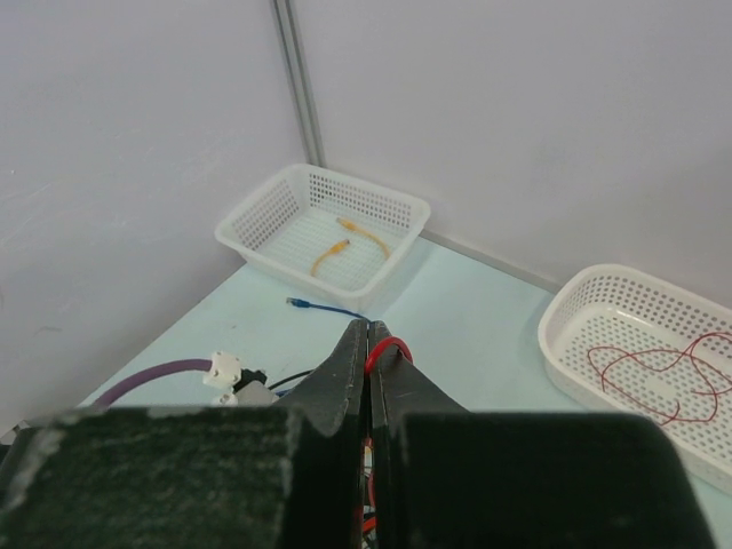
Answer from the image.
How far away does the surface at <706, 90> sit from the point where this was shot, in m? Roughly 0.496 meters from the viewpoint.
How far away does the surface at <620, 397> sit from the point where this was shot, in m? Roughly 0.651 meters from the viewpoint.
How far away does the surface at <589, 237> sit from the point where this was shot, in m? Roughly 0.717 meters from the viewpoint.
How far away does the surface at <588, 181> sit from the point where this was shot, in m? Roughly 0.653 meters from the viewpoint.
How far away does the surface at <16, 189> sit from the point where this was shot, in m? Roughly 0.591 meters from the viewpoint.
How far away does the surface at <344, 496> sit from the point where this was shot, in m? Roughly 0.058 meters from the viewpoint.
